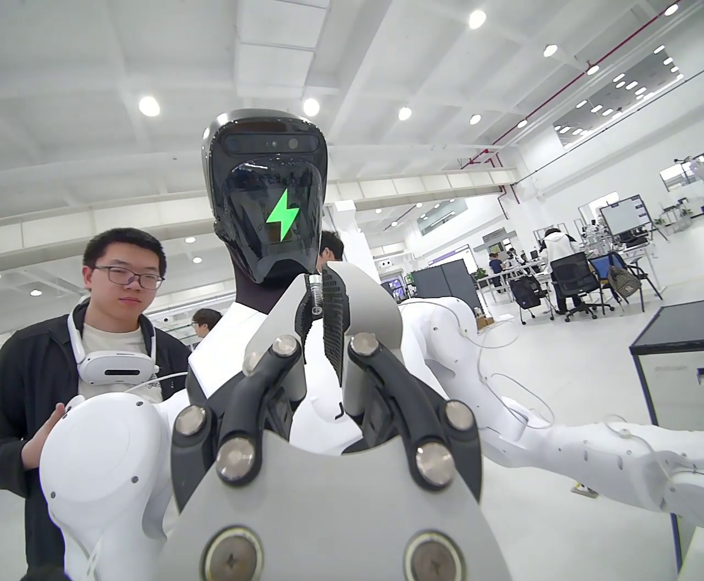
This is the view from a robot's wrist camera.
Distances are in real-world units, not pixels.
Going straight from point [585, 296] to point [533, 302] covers 65.2 centimeters.
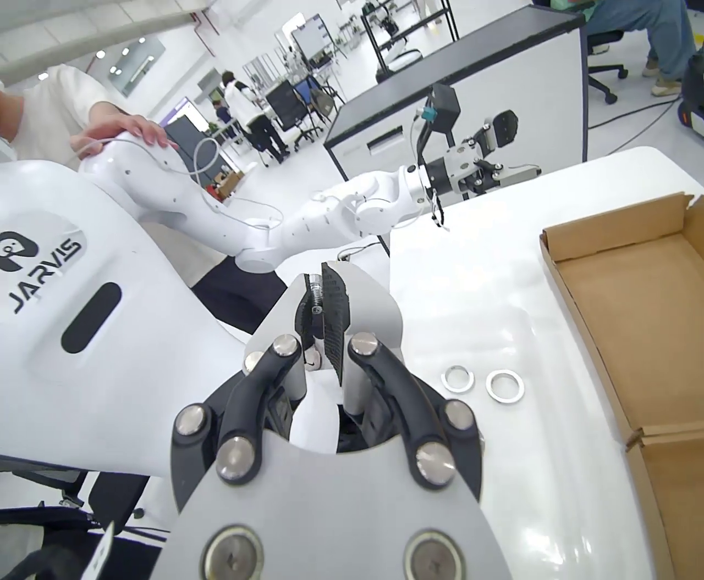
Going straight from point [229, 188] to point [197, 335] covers 466.7 centimeters.
